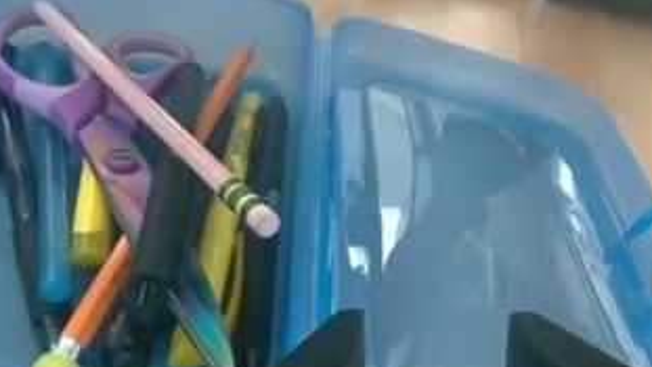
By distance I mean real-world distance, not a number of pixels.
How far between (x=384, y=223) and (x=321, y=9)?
0.626 feet

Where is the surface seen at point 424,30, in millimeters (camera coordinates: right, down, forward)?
(60, -90, 406)

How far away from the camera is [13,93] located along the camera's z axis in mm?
247

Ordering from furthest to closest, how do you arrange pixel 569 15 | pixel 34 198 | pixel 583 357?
pixel 569 15
pixel 34 198
pixel 583 357

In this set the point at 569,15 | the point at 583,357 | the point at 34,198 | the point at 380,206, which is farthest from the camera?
the point at 569,15

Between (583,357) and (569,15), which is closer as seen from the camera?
(583,357)

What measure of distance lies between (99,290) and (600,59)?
347 millimetres

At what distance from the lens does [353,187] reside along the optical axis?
0.887ft

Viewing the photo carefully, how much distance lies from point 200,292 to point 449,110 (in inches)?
7.42

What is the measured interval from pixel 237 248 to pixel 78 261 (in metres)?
0.046

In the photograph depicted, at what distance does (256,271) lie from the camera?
20.0cm

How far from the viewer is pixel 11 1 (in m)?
0.291

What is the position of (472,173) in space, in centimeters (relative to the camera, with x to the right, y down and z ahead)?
(6.5, -0.4, 29.4)

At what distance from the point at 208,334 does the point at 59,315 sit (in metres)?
0.044

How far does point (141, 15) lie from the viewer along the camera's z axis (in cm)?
29.7

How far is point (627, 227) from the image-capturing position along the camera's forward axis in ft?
0.852

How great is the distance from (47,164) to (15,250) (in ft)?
0.104

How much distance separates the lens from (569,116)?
1.074ft

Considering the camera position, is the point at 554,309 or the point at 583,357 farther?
the point at 554,309

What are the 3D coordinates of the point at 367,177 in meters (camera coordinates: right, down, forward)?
(0.018, -0.002, 0.278)

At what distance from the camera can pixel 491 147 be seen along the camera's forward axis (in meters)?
0.312

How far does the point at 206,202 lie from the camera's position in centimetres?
20.6
